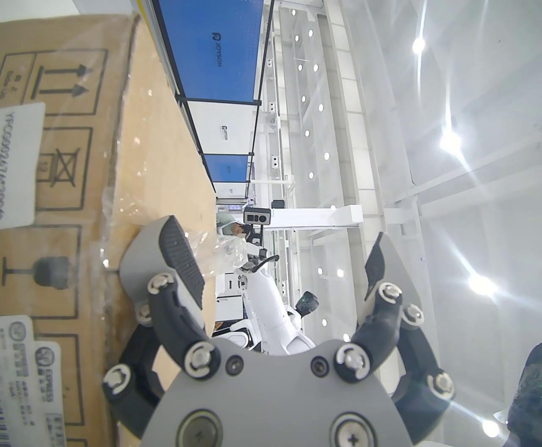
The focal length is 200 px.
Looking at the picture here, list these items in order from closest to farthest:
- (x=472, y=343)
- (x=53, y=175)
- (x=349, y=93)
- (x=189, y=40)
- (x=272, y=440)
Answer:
(x=272, y=440) → (x=53, y=175) → (x=189, y=40) → (x=472, y=343) → (x=349, y=93)

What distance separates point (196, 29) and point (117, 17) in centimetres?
257.2

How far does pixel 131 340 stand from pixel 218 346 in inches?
1.60

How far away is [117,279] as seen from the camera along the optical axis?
0.256 feet

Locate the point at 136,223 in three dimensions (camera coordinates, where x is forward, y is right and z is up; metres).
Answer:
(0.093, -0.066, 0.000)

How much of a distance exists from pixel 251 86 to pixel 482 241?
367.2 centimetres

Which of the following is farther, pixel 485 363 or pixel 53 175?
pixel 485 363

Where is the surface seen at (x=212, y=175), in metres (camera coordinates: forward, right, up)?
(4.579, -1.440, 1.092)

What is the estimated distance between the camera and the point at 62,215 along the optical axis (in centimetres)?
7.0

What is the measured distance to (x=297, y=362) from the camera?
0.199ft

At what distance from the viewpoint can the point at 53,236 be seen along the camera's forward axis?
6.9 centimetres

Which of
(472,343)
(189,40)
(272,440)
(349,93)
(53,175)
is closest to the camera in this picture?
(272,440)

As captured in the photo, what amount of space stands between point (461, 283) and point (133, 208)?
13.149 ft

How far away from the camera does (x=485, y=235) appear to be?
8.349 feet

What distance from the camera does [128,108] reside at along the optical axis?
0.259 ft

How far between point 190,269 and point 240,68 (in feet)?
9.23

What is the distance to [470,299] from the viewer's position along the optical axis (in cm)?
270.2

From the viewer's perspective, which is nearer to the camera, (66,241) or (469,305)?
(66,241)

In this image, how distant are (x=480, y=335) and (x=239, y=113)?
457.9 cm

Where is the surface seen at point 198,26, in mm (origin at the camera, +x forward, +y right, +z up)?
(1790, -740, 1853)

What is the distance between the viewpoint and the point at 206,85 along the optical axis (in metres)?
2.42

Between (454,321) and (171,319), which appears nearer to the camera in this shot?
(171,319)

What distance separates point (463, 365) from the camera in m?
2.69
